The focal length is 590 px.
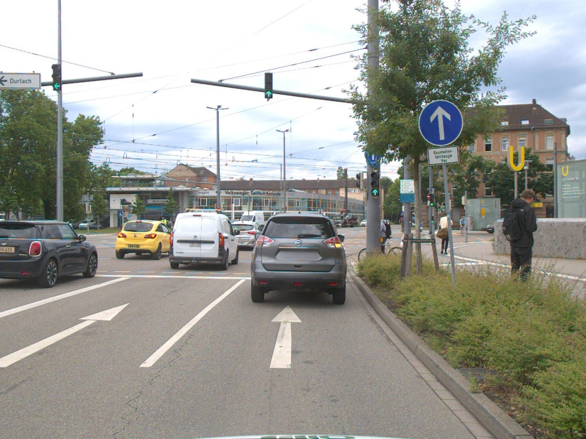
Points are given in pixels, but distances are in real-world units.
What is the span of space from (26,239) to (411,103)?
27.1ft

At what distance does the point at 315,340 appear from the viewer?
770 centimetres

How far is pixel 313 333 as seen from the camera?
8.16m

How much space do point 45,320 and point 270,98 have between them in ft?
41.0

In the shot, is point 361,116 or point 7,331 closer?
point 7,331

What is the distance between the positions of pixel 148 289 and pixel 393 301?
17.9 feet

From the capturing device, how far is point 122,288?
43.2 ft

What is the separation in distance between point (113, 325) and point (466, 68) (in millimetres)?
7539

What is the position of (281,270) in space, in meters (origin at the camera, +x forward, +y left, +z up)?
(10.44, 0.20, -0.86)

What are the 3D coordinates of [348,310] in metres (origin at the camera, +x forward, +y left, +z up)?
(10.59, -0.99, -1.55)

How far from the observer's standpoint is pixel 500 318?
5.69m

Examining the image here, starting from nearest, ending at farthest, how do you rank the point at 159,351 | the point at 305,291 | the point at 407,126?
1. the point at 159,351
2. the point at 407,126
3. the point at 305,291

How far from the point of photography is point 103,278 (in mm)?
15260

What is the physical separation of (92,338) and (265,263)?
12.0 ft

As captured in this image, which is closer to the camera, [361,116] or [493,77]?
[493,77]

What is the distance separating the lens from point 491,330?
5.71 m

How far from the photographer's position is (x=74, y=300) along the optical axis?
10934 mm

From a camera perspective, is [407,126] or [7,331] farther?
[407,126]

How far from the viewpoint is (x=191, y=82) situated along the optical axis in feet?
63.8

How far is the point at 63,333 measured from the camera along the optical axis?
25.5 ft

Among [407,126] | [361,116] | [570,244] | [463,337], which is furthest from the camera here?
[570,244]

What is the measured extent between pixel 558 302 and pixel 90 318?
6567 mm

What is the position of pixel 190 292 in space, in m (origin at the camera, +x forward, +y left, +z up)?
(12.78, 2.22, -1.51)
